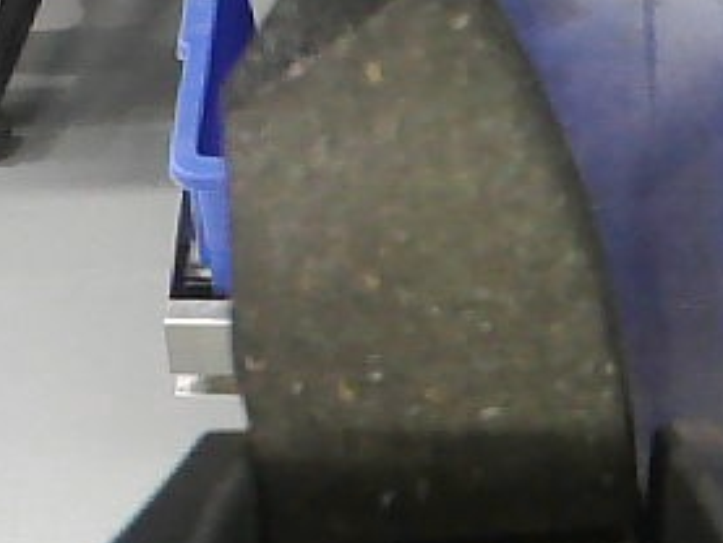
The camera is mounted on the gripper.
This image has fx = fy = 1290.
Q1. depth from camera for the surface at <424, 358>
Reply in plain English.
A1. The depth at the surface at <424, 358> is 0.1 metres.

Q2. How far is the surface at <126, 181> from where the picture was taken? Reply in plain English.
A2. In camera coordinates, the surface at <126, 181> has a depth of 1.5 metres.

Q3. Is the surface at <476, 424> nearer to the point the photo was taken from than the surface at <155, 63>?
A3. Yes.

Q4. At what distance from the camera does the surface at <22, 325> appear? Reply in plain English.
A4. The depth of the surface at <22, 325> is 1.4 metres.

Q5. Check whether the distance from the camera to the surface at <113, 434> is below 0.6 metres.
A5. No.

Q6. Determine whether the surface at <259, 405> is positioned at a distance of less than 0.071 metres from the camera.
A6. No.

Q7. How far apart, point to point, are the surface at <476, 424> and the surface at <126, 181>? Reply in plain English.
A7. Going straight from the surface at <476, 424> to the surface at <126, 181> covers 1.4 metres.

